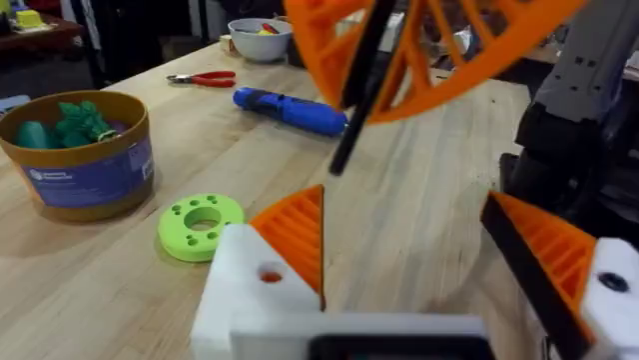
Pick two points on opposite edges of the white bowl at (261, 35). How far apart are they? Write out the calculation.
True size ≈ 12.6 cm
Edges: (232, 41), (289, 41)
Size in pixels = 289 − 232 = 57 px
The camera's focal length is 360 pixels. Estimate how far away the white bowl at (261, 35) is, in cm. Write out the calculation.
Distance = focal length × true size ÷ size in pixels = 360 × 12.6 ÷ 57 = 79.6 cm
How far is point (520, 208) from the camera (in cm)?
15.7
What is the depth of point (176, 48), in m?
2.431
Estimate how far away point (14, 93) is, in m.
2.588
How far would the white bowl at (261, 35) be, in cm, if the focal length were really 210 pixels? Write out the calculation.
Distance = focal length × true size ÷ size in pixels = 210 × 12.6 ÷ 57 = 46.4 cm
